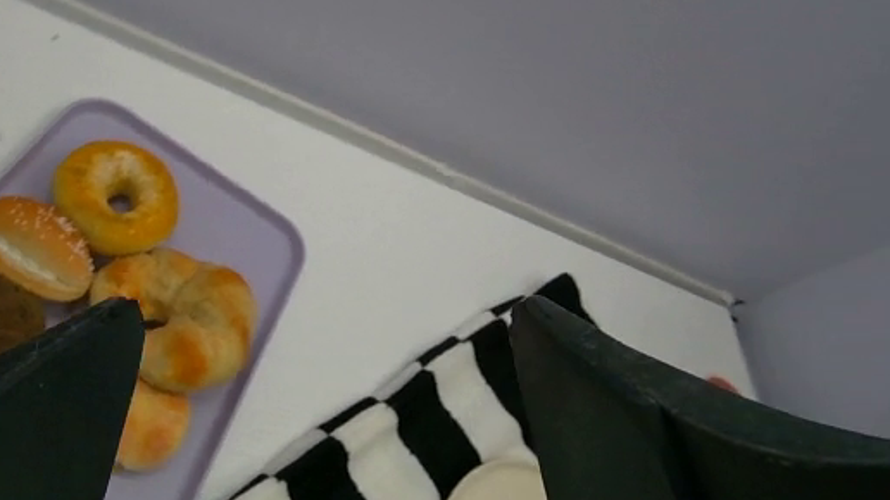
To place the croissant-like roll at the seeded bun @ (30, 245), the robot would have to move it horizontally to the left in the image.
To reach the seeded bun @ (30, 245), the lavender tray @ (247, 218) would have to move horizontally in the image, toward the left.
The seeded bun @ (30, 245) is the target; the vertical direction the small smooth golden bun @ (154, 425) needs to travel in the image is up.
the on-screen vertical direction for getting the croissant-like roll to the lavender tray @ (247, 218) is up
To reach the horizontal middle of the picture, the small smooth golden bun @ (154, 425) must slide right.
